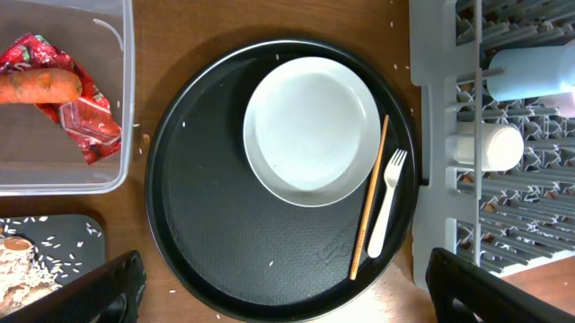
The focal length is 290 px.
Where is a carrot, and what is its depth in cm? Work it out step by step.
Pixel: (48, 85)
Edge pixels: (40, 69), (41, 102)
Size in pixels = √((41 - 40)² + (102 - 69)²) = 33 px
Actual size ≈ 3.0 cm
Depth = focal length × actual size / size in pixels = 290 × 3.0 / 33 = 26.4 cm
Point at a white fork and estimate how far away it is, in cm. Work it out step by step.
Pixel: (393, 167)
Edge pixels: (371, 256), (399, 149)
Size in pixels = √((399 - 371)² + (256 - 149)²) = 111 px
Actual size ≈ 16.1 cm
Depth = focal length × actual size / size in pixels = 290 × 16.1 / 111 = 42.1 cm
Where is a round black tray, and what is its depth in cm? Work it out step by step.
Pixel: (256, 250)
Edge pixels: (146, 180), (418, 180)
Size in pixels = 418 - 146 = 272 px
Actual size ≈ 35.9 cm
Depth = focal length × actual size / size in pixels = 290 × 35.9 / 272 = 38.3 cm
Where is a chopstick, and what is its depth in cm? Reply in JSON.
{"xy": [360, 241], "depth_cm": 41.5}
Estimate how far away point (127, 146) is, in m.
0.307
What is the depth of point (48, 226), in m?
0.294
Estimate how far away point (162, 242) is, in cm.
31.8
